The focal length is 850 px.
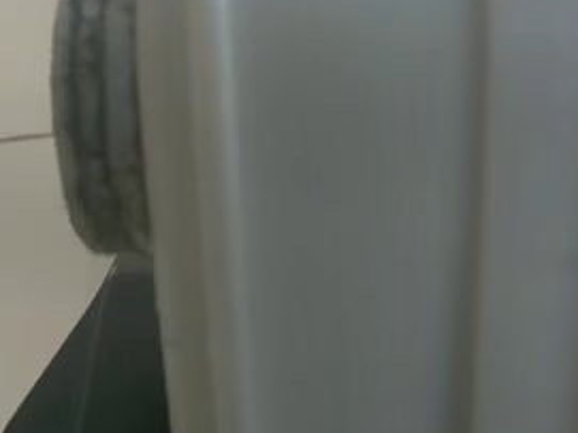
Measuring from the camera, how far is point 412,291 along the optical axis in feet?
0.18

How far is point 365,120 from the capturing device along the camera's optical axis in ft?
0.18

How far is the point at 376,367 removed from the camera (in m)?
0.06

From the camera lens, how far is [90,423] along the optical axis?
6.3 centimetres

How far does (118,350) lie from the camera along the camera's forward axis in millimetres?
68

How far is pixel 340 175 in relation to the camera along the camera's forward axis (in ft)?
0.18

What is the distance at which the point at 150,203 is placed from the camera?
5.7 cm

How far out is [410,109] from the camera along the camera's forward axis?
5.4cm

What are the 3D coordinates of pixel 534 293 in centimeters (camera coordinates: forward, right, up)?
(5.6, 1.6, -0.5)

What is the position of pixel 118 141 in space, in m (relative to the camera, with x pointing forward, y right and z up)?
(0.059, -0.012, 0.005)

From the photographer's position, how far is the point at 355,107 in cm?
5.3
